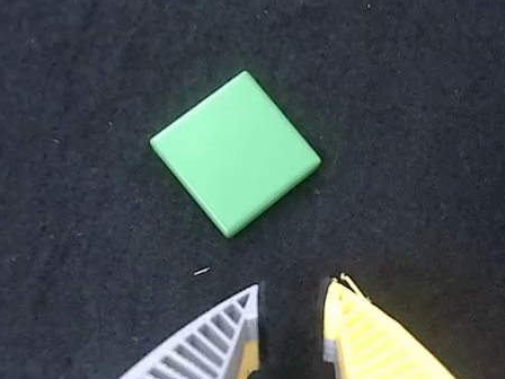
The true width of the green square at [236, 155] is 3.4cm.
The camera sees the green square at [236, 155] at a depth of 14.0cm.
